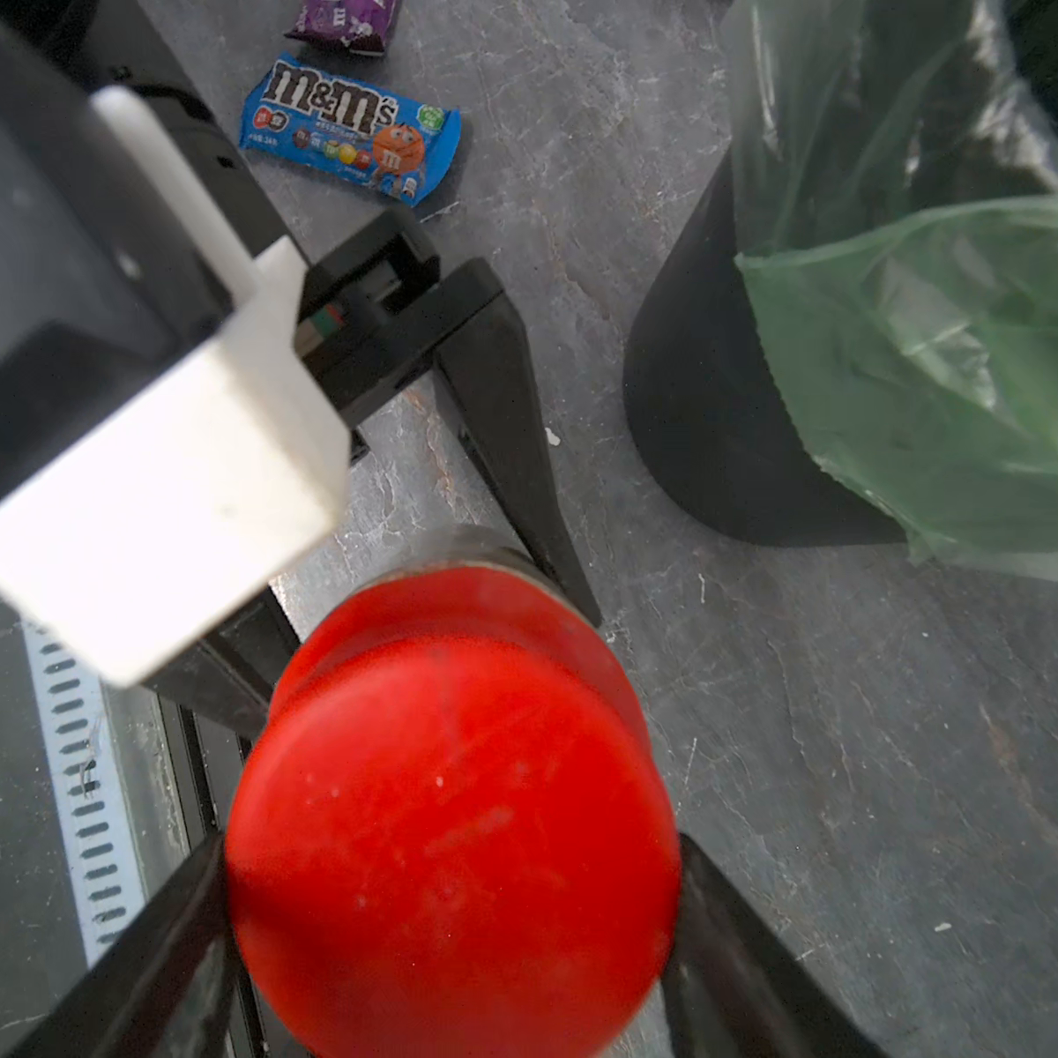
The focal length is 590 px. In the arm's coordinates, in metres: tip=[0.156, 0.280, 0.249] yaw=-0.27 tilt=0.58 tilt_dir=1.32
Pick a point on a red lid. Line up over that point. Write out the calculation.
Red lid: pixel (456, 868)
Going straight down, the gripper lands at: (451, 864)
Error right in the picture ≈ 0.000 m
Error up in the picture ≈ 0.006 m
Picture right, in the arm's axes = (cos(yaw), sin(yaw)) = (cos(-0.27), sin(-0.27)) = (0.964, -0.267)
Picture up, in the arm's axes = (-sin(yaw), cos(yaw)) = (0.267, 0.964)
Move = error right · picture right + error up · picture up = 0.000 · (0.964, -0.267) + 0.006 · (0.267, 0.964) = (0.002, 0.006) m
Goal = tip + move = (0.156, 0.280) + (0.002, 0.006) = (0.158, 0.286) m
Length of the move = √(0.002² + 0.006²) = 0.006 m
Lined up before the move (within 0.02 m)? 0.006 < 0.02, so yes
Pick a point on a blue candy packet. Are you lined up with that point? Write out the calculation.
Blue candy packet: pixel (320, 119)
Going straight down, the gripper lands at: (451, 864)
Error right in the picture ≈ -0.083 m
Error up in the picture ≈ 0.302 m
Picture right, in the arm's axes = (cos(yaw), sin(yaw)) = (cos(-0.27), sin(-0.27)) = (0.964, -0.267)
Picture up, in the arm's axes = (-sin(yaw), cos(yaw)) = (0.267, 0.964)
Move = error right · picture right + error up · picture up = -0.083 · (0.964, -0.267) + 0.302 · (0.267, 0.964) = (0.001, 0.313) m
Goal = tip + move = (0.156, 0.280) + (0.001, 0.313) = (0.157, 0.593) m
Length of the move = √(0.001² + 0.313²) = 0.313 m
Lined up (within 0.02 m)? 0.313 ≥ 0.02, so no
